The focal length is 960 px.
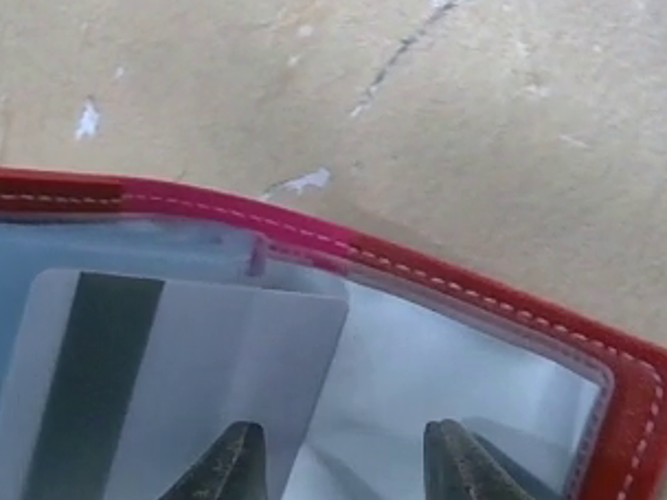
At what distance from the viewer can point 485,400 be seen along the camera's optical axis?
0.475ft

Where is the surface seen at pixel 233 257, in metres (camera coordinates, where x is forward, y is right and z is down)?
(0.142, -0.015, 0.001)

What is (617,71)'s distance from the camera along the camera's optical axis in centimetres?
13.8

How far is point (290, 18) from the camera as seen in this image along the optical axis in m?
0.167

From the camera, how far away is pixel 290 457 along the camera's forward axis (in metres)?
0.161

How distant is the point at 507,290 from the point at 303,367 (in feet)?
0.114

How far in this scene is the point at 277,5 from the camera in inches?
6.63

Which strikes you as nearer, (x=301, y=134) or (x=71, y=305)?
(x=71, y=305)

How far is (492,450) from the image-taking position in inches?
5.69

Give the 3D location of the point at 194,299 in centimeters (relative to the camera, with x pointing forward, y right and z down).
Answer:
(13.3, -1.9, 0.7)

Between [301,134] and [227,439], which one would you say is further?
[301,134]

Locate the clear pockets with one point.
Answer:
(459, 393)

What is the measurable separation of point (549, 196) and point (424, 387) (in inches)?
1.39

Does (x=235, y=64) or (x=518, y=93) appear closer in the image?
(x=518, y=93)

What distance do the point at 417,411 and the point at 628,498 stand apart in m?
0.035

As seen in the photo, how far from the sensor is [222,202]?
16.8cm

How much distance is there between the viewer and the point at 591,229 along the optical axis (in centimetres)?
14.0

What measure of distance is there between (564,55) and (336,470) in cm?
7.5
